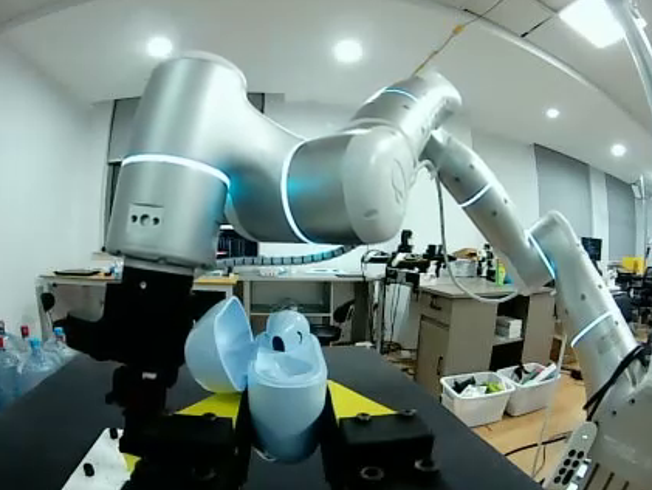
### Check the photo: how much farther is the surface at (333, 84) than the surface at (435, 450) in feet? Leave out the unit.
8

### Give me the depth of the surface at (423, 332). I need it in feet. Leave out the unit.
7

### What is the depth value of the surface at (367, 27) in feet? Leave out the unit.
6

